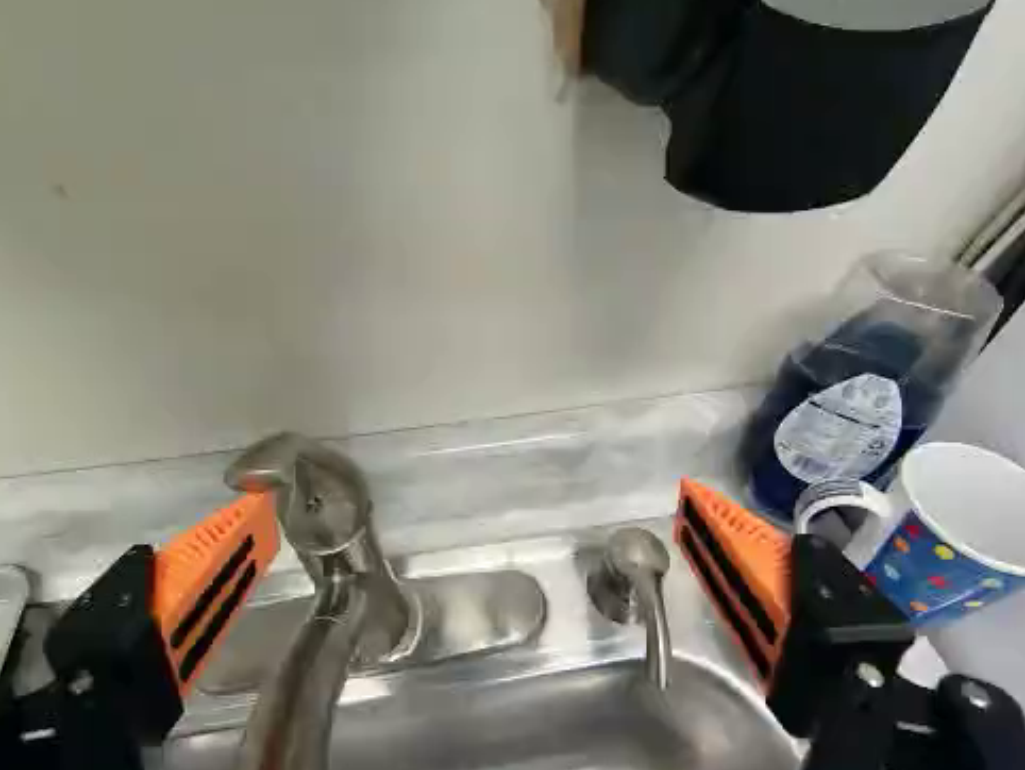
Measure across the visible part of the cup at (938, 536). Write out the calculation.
Actual span: about 9.5 cm
Edge pixels: (908, 456), (968, 613)
Span in the image = sqrt((968 - 908)^2 + (613 - 456)^2) = 168 px
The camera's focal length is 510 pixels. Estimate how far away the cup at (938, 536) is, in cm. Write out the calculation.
Distance = focal length * actual span / span in the image = 510 * 9.5 / 168 = 28.8 cm
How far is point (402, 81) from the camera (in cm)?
22.7
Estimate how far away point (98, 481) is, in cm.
36.6
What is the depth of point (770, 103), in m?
0.161
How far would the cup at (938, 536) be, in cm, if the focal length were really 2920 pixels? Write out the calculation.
Distance = focal length * actual span / span in the image = 2920 * 9.5 / 168 = 165.1 cm
